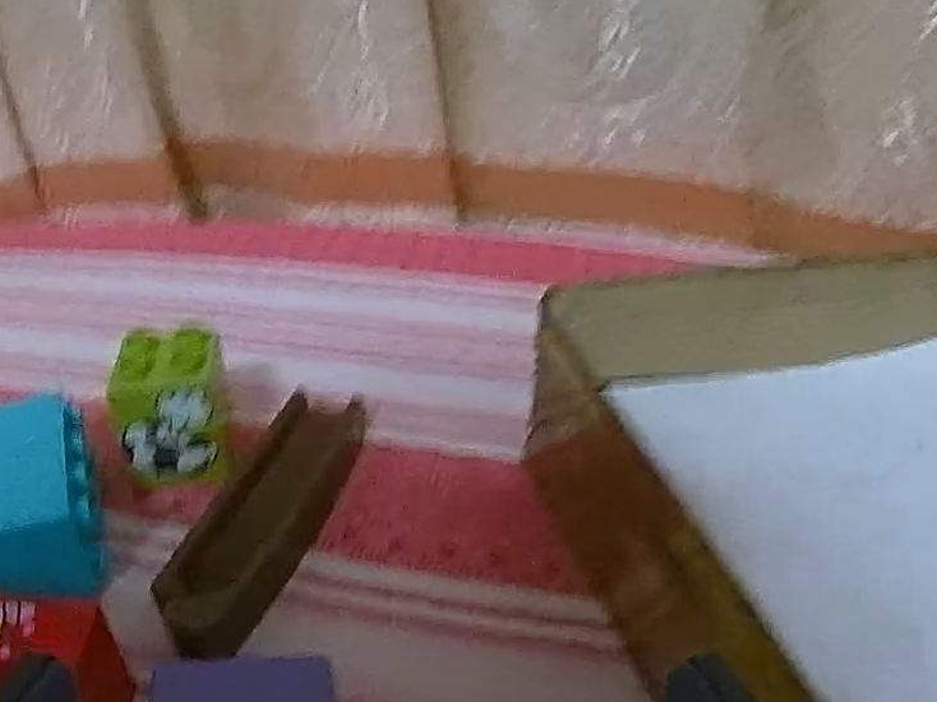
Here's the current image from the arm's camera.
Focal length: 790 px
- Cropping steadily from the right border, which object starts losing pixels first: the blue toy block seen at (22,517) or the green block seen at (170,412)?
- The green block.
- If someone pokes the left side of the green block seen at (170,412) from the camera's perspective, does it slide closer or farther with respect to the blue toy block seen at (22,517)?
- Farther.
